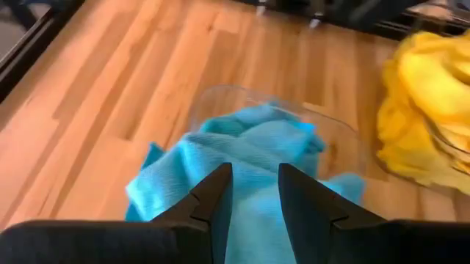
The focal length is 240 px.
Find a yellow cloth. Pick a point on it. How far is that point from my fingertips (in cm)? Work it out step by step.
Where the fingertips would meet: pixel (258, 175), depth ≈ 11.0 cm
Yellow cloth: pixel (427, 70), depth ≈ 26.4 cm
Ahead = object depth - fingertip depth = 26.4 - 11.0 = 15.4 cm
Right of the fingertips ≈ 20.3 cm
Down from the fingertips ≈ -9.0 cm
Total distance = √(ahead² + right² + down²) = √(15.4² + 20.3² + (-9.0)²) = 27.0 cm
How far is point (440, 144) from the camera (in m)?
0.262
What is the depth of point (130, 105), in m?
0.335
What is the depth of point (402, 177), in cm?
33.4
